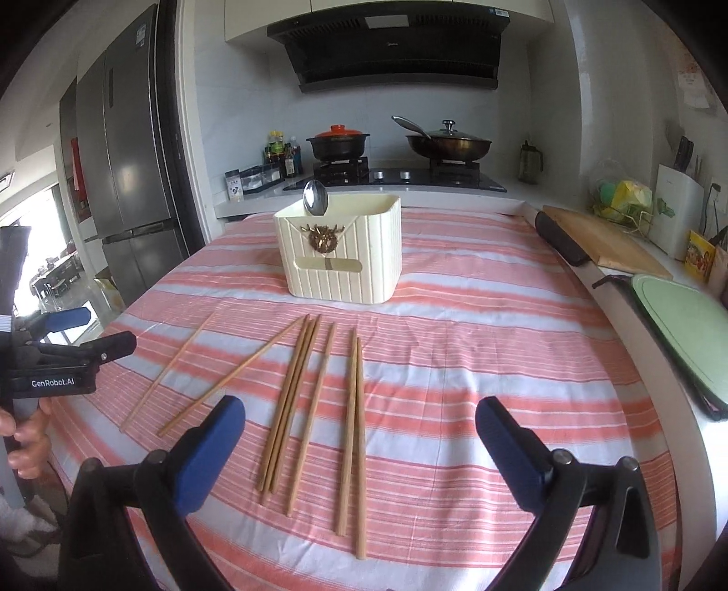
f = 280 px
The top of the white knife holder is 12 cm above the table.
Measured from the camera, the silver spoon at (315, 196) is 41 cm away.
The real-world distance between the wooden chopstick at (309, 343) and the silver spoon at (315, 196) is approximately 24 cm.
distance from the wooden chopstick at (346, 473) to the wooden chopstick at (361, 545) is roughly 6 cm
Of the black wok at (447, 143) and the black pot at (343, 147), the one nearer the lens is the black wok.
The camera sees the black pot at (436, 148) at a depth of 78 cm.
